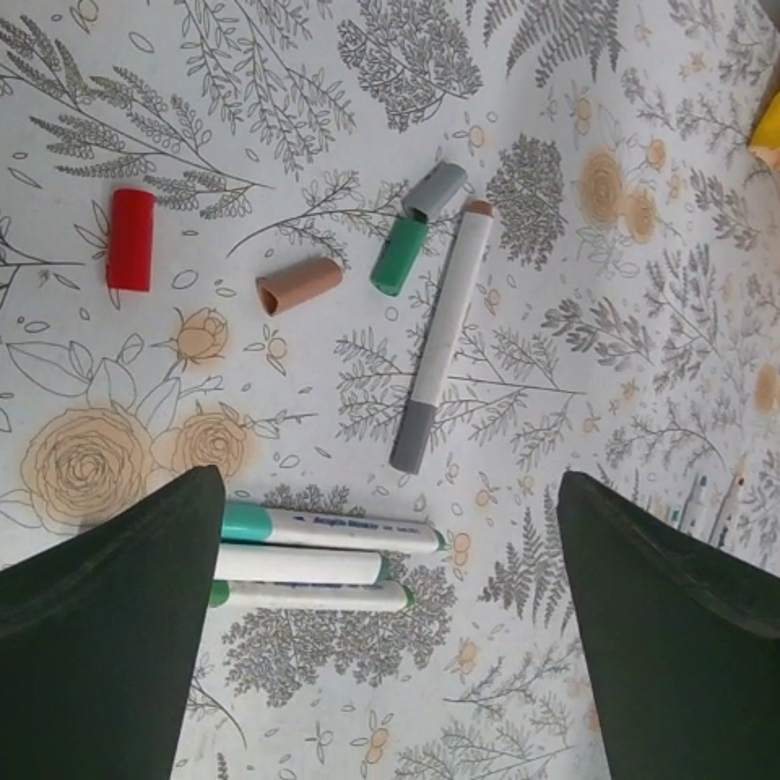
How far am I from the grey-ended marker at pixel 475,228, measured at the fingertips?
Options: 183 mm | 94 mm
183 mm
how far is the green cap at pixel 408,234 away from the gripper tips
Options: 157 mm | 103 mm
157 mm
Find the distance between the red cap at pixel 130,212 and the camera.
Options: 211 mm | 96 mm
211 mm
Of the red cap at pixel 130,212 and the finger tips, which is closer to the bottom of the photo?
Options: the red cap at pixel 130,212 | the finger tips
the finger tips
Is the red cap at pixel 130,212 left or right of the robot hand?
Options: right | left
left
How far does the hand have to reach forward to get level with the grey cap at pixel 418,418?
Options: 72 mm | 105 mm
105 mm
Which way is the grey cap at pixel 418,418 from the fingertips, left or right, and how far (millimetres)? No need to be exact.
right by 8 mm
